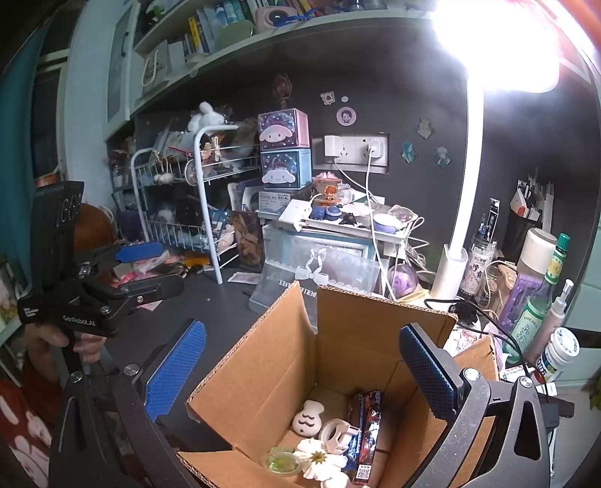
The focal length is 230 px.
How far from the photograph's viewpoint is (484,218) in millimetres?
384

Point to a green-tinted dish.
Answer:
(282,462)

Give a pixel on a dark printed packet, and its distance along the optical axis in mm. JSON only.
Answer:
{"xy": [366, 431], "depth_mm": 192}

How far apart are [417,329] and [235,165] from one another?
22.97 inches

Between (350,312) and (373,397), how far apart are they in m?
0.13

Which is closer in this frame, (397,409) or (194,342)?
(194,342)

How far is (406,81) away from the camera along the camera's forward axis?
0.37 meters

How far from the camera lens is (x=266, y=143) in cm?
45.3

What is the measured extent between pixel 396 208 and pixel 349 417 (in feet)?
1.31

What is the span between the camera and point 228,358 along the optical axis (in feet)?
0.45

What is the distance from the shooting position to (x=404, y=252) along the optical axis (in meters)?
0.48

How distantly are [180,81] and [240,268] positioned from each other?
52.7 centimetres

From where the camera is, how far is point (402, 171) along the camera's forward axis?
0.48 m

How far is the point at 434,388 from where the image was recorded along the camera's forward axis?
0.07 m

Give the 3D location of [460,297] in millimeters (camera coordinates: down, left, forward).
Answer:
(92, -356, 417)

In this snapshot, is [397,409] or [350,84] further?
[350,84]

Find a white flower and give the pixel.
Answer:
(319,459)

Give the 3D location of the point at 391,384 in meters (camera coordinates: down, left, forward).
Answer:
(0.147, -0.105, 0.220)

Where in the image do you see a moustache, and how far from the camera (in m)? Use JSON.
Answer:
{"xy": [307, 422], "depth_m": 0.218}

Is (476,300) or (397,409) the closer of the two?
(397,409)

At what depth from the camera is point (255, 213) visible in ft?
1.73
